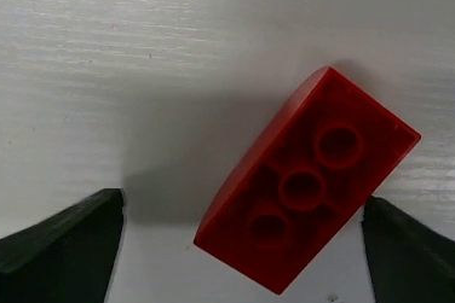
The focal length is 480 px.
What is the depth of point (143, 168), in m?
0.154
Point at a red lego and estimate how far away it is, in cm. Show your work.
Location: (333, 141)
Edges: (232, 267), (371, 97)
Span in pixels = √((371 − 232)² + (267 − 97)²) = 220 px
Real span ≈ 6.3 cm
Depth = focal length × real span ÷ span in pixels = 480 × 6.3 ÷ 220 = 13.7 cm
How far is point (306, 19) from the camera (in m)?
0.137
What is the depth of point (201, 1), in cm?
13.5
